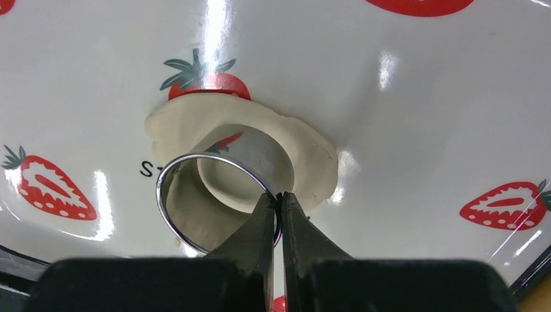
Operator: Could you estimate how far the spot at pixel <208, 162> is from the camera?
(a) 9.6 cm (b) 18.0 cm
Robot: (b) 18.0 cm
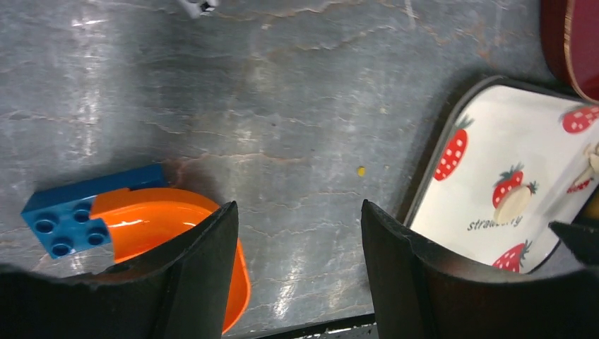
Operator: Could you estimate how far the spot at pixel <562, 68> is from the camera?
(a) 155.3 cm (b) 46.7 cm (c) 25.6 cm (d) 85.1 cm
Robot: (c) 25.6 cm
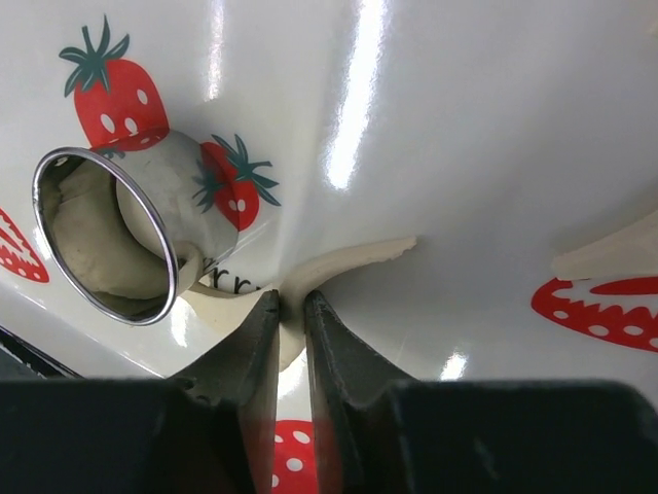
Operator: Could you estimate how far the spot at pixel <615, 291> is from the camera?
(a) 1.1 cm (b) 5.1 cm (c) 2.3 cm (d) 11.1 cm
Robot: (d) 11.1 cm
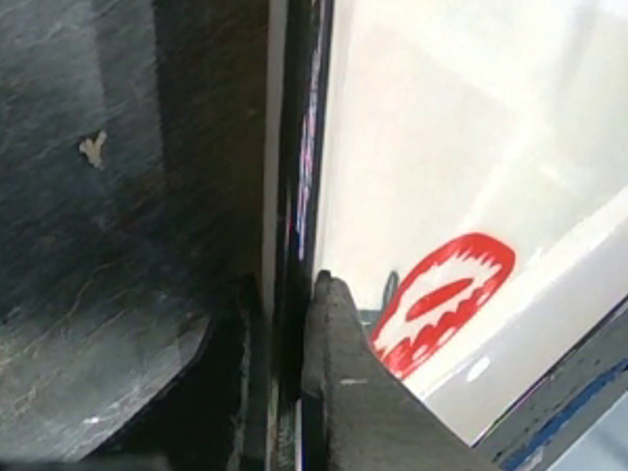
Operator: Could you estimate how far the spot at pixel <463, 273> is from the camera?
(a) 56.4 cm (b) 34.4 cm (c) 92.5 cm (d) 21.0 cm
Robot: (d) 21.0 cm
